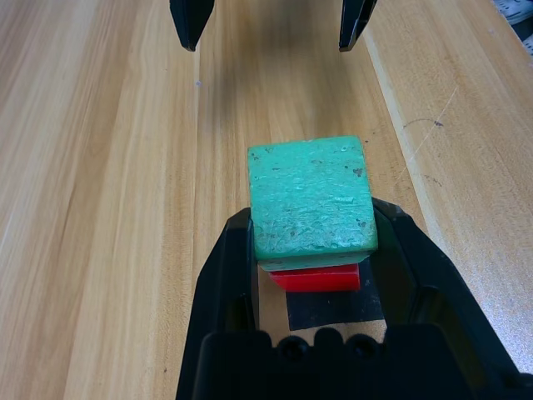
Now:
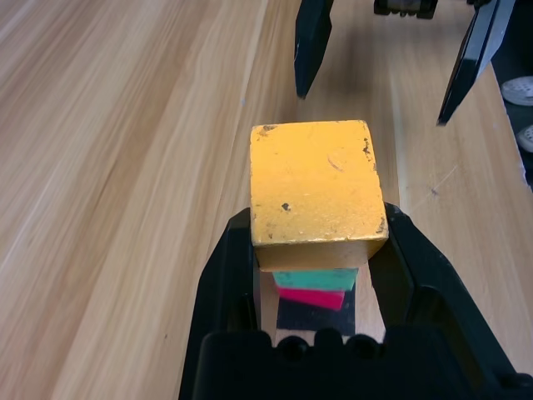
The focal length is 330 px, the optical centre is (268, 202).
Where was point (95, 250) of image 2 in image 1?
[69, 288]
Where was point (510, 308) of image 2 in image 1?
out of view
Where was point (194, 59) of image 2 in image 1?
[137, 53]
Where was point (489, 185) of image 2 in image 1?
[501, 98]
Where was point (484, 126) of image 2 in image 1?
[477, 33]
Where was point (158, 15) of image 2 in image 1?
[91, 18]
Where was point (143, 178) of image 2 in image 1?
[107, 195]
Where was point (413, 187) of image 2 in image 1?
[412, 125]
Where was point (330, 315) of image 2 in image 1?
[349, 297]
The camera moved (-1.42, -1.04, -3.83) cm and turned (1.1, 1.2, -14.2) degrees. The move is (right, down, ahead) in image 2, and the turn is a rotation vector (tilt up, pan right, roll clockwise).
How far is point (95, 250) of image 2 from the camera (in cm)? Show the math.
Same point in image 1: (69, 288)
Lens distortion: small
Corrected for the turn = (69, 288) rotated by (-1.1, -1.2, 14.2) degrees = (43, 243)
Disparity in x = 43 − 95 = -52 px
Pixels from centre = 43 − 268 = -225 px
Depth = (focal length × move right − pixels from centre × move ahead) / disparity = (330 × (-1.42) − (-225) × (-3.83)) / (-52) = (-468.6 − 861.75) / (-52) = -1330.35 / (-52) = 25.6 cm
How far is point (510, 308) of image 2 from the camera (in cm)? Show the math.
Same point in image 1: out of view, so can't triangulate
Estimated depth ≈ 19.7 cm
